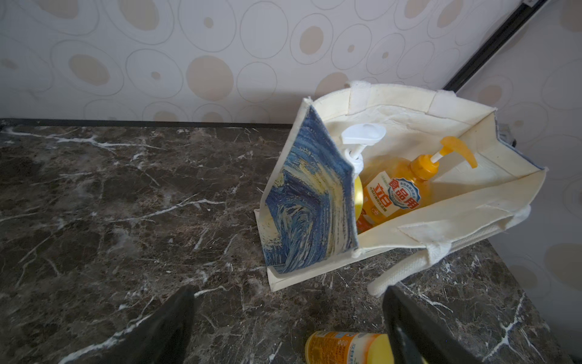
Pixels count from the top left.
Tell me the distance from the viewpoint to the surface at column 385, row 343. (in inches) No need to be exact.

8 inches, roughly.

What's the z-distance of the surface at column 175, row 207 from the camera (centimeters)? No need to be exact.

Its depth is about 40 centimeters.

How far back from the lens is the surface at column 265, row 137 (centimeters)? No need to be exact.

Estimated at 56 centimeters.

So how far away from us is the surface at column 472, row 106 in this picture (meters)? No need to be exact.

Roughly 0.32 meters from the viewpoint.

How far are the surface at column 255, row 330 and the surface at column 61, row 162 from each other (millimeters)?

That's roughly 463 millimeters.

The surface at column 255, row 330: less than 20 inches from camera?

yes

